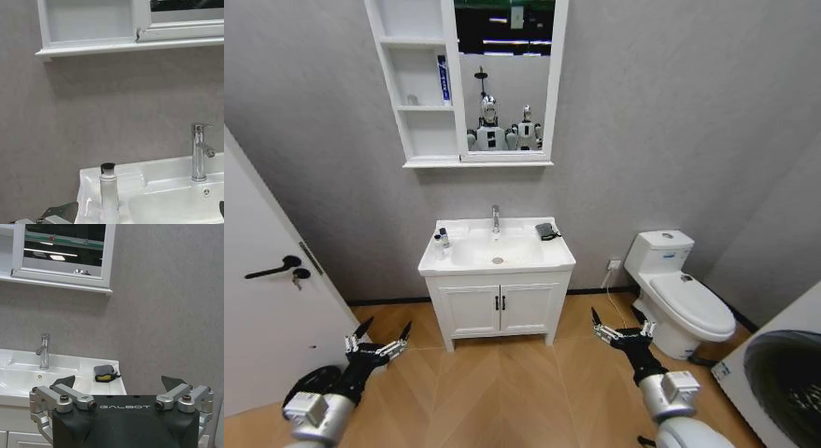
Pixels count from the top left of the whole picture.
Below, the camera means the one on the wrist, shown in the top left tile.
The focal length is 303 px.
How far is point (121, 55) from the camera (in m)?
0.990
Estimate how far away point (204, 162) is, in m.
0.993
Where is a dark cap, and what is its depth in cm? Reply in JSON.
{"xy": [108, 166], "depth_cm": 68.4}
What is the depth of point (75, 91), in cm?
98.6
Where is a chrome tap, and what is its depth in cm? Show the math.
Location: (198, 151)
Edges: (203, 124), (203, 180)
Size in the image = 180 − 124 = 56 px
Real size ≈ 18.8 cm
Depth = focal length × real size ÷ size in the image = 303 × 18.8 ÷ 56 = 101.7 cm
